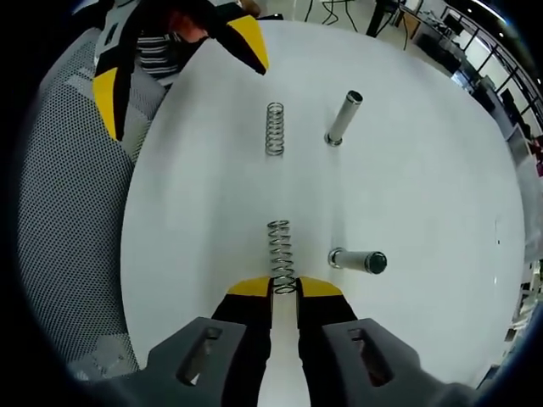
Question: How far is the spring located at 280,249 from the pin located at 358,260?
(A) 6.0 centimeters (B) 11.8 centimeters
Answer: A

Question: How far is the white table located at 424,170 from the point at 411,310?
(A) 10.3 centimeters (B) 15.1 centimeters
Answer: B

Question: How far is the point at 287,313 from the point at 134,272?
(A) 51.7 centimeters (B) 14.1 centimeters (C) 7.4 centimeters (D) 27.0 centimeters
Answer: B

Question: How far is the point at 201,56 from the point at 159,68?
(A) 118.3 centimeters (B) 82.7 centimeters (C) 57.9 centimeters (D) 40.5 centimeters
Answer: D

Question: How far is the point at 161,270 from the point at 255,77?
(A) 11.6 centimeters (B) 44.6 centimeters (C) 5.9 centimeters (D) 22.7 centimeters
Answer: D

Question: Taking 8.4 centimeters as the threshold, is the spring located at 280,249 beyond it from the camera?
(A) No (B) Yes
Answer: B

